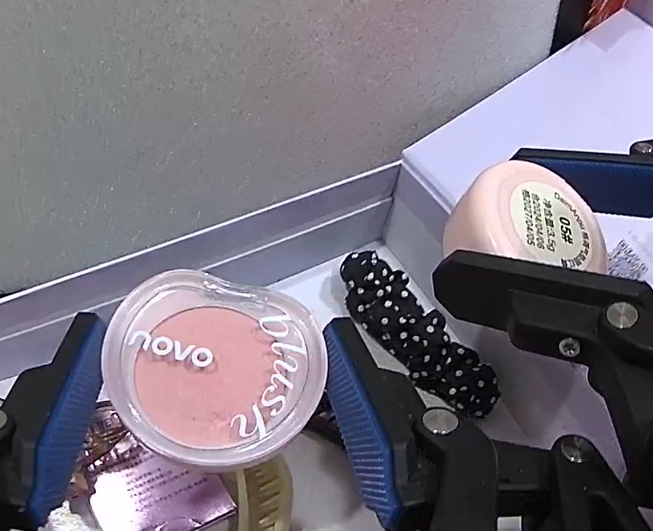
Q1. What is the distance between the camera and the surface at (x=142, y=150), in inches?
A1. 7.6

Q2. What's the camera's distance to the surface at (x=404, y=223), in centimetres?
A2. 24.7

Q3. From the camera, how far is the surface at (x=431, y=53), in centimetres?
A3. 21.4

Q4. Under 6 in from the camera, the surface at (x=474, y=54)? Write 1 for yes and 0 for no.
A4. 0

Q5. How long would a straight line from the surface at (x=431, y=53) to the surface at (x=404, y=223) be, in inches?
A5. 3.3

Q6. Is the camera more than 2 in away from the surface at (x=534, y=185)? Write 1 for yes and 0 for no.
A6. 1

